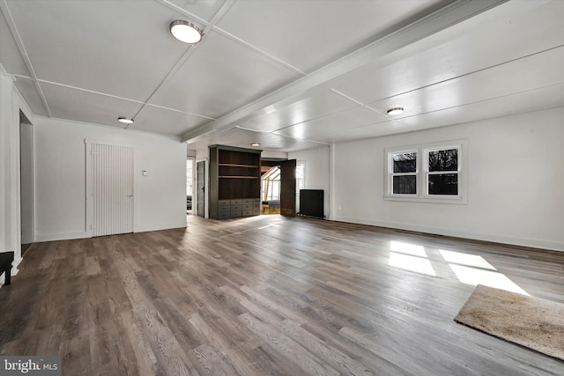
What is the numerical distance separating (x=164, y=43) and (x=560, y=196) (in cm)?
650

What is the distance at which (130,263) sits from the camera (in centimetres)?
337

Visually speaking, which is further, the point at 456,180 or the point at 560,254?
the point at 456,180

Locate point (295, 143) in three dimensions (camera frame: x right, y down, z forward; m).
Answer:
(0.45, -1.46, 7.55)

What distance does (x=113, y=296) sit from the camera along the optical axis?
2.39m

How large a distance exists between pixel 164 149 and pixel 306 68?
4851mm

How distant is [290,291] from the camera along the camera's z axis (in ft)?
8.27

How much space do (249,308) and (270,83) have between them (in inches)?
106

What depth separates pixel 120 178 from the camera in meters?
5.38

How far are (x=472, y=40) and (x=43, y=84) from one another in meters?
5.13

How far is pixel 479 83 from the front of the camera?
305 cm

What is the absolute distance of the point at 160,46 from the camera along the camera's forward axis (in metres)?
2.25

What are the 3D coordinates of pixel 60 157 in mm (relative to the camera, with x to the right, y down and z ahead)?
(-4602, -640, 4723)

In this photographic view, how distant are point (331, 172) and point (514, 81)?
499 cm

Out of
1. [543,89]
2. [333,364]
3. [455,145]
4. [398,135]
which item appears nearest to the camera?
[333,364]

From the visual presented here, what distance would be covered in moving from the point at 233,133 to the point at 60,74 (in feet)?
11.1

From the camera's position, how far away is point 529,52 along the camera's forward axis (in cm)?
234

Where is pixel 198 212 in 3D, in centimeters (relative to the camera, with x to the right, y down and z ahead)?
(-323, 96, 882)

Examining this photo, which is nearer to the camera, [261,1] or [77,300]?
[261,1]

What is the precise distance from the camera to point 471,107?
13.3 feet

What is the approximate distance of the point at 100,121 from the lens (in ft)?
16.1

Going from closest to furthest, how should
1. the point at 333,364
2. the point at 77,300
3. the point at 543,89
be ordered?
the point at 333,364 < the point at 77,300 < the point at 543,89

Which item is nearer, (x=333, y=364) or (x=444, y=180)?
(x=333, y=364)
